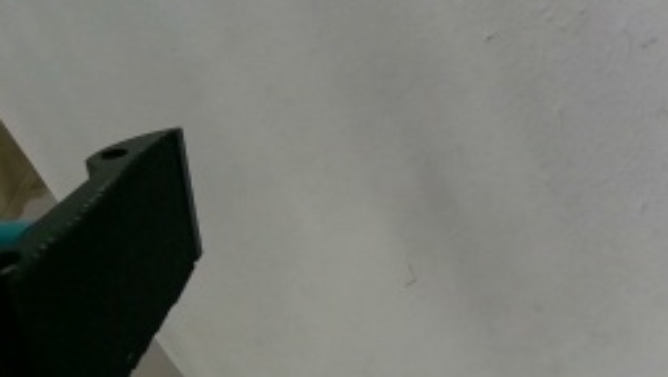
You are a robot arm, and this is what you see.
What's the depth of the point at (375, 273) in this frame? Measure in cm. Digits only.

22.6

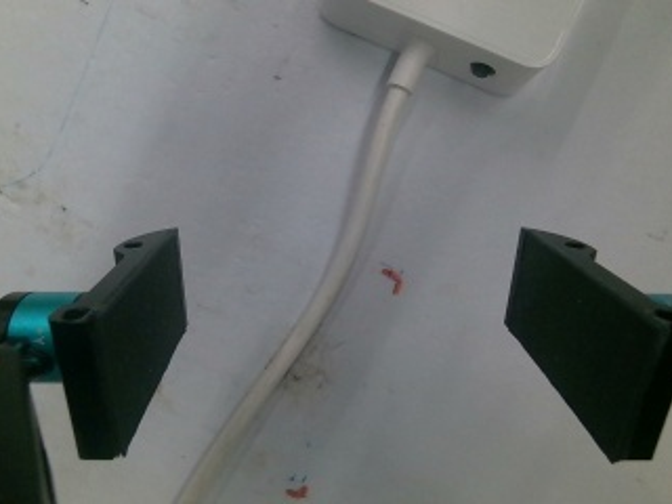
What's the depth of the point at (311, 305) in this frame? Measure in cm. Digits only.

18.3

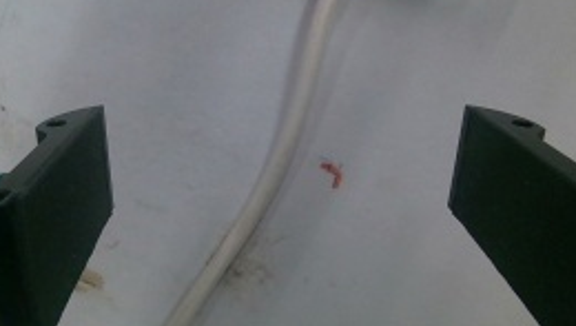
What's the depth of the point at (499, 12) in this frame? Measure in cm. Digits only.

18.8

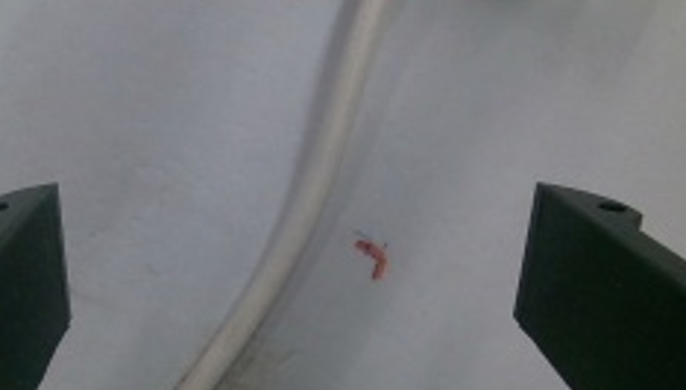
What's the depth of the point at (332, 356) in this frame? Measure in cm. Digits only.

16.8

